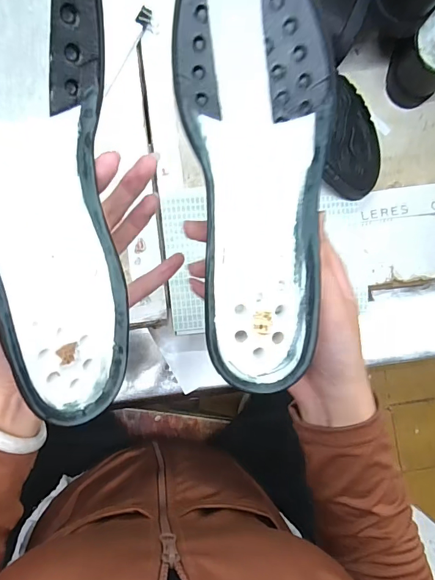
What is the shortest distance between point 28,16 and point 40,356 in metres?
0.16

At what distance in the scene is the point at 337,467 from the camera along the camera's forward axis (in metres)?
0.30

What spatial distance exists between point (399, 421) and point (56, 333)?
49.20 inches

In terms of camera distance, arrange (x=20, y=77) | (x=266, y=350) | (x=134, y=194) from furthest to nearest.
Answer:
(x=134, y=194) > (x=266, y=350) > (x=20, y=77)

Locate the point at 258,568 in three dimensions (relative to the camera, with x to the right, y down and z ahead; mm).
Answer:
(23, 161, 218)

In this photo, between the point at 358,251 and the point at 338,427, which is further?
the point at 358,251

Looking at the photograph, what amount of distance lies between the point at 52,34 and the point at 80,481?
40.5cm

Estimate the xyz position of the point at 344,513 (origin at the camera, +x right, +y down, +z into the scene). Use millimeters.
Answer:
(103, 184, 319)

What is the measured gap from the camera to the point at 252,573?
21.4cm

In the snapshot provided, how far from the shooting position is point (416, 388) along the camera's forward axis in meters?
1.25

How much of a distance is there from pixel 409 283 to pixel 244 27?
0.982 ft

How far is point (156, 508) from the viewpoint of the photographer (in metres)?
0.31

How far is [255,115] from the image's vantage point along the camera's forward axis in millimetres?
266

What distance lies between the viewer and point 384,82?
0.48m

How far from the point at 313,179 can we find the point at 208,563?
0.23m

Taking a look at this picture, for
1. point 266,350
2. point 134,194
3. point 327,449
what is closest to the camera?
point 266,350

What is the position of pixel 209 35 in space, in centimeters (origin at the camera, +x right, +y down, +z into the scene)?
(-0.6, -15.0, 26.0)

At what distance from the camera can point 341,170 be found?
0.42m

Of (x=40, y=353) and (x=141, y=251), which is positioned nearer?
(x=40, y=353)

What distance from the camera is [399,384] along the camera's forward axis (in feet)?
4.05

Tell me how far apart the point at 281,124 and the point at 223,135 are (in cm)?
3.7

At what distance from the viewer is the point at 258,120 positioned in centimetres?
26.6

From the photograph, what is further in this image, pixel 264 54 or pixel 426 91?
pixel 426 91
